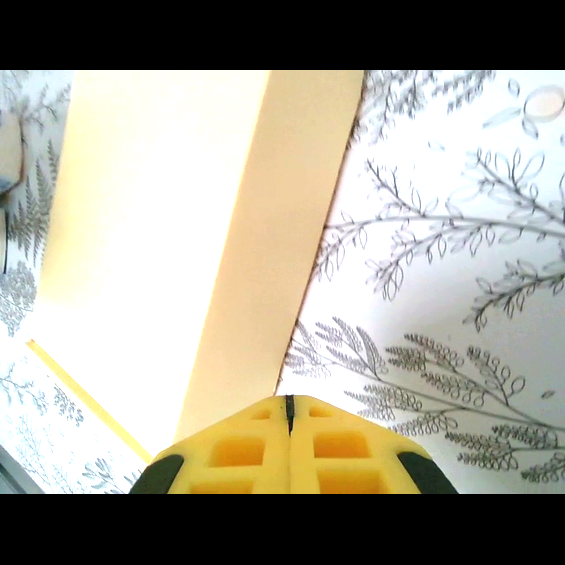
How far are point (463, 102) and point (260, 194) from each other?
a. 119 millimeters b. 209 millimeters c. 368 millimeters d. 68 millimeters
d.
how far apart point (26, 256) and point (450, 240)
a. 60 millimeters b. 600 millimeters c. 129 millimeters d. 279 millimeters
d.
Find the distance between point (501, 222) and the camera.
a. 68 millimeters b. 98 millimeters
b.
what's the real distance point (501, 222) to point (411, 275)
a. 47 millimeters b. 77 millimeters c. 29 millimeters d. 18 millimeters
c.
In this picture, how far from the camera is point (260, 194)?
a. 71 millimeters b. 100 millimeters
b.
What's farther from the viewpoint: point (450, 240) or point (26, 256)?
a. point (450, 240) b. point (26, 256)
b.
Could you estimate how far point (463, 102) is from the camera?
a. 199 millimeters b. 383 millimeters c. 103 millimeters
c.
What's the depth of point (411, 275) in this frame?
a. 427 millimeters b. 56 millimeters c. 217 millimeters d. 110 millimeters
d.
